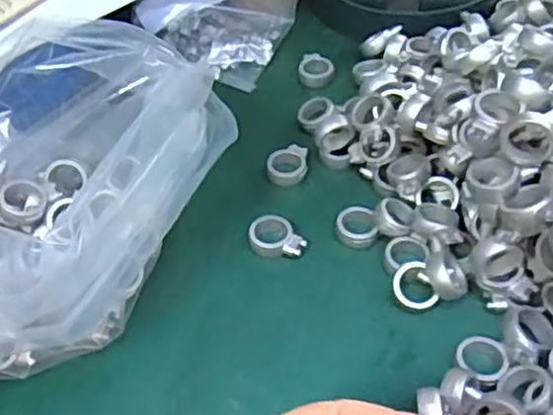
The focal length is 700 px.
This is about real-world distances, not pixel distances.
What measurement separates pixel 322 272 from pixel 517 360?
4.52 inches

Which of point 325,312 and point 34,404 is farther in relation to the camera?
point 325,312

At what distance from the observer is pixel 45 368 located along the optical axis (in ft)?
1.201

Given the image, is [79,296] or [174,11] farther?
[174,11]

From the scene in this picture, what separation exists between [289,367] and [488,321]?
0.110 m

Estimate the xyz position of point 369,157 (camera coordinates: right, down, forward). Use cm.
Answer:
(6.0, -3.2, 45.7)

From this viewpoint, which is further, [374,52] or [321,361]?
[374,52]

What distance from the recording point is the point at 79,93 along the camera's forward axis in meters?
0.397

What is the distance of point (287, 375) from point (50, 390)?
0.404ft

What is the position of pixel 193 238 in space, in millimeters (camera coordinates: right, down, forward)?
(-51, 19, 427)

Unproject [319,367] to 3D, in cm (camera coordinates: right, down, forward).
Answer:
(2.2, 8.3, 36.9)

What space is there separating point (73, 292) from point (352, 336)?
15.0cm

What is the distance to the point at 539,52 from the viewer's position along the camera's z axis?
42.6cm

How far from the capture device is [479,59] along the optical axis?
0.430 m

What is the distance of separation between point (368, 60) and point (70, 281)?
27.8 centimetres

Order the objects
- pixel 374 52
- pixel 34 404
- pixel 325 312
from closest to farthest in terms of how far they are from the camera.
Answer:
pixel 34 404 → pixel 325 312 → pixel 374 52

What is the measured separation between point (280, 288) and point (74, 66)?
171 mm

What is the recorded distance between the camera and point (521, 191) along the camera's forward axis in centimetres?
36.3

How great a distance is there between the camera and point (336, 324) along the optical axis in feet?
1.269

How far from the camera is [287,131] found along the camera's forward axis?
496 millimetres

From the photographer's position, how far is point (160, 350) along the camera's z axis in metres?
0.375

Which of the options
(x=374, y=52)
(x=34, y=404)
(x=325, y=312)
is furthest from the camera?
(x=374, y=52)

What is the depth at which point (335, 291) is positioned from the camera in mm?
401
